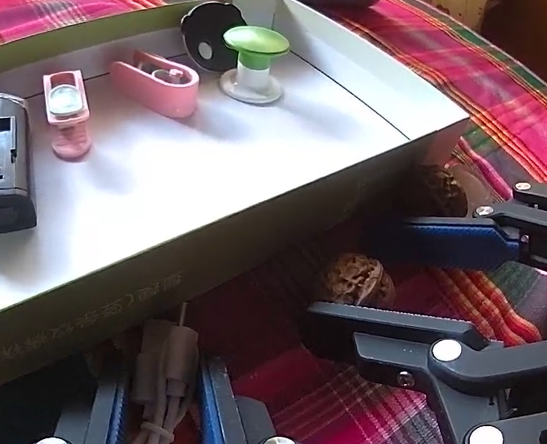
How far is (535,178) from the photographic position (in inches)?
9.90

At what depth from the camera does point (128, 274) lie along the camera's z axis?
0.106m

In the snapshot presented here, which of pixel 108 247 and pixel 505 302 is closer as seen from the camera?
pixel 108 247

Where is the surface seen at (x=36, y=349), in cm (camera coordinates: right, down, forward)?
(-6.2, 3.4, 10.2)

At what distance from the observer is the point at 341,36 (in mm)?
239

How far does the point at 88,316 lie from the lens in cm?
10.7

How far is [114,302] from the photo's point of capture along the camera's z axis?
0.110 meters

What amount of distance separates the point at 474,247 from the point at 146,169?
13.0 cm

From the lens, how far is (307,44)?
261mm

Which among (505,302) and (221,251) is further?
(505,302)

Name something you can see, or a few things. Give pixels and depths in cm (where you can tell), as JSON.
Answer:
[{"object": "shallow green box", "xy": [91, 321], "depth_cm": 10.9}, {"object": "green-topped knob", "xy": [254, 63], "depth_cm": 21.3}, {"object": "coiled grey cable", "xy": [159, 410]}]

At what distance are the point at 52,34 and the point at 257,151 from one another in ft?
0.384

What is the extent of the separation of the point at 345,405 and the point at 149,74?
0.536 ft

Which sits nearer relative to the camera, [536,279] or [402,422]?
[402,422]

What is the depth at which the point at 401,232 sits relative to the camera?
0.519 ft

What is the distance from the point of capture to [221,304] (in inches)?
5.59

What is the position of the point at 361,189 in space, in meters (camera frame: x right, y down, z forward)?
(0.033, -0.012, 0.164)

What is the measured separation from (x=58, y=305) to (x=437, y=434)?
0.124m
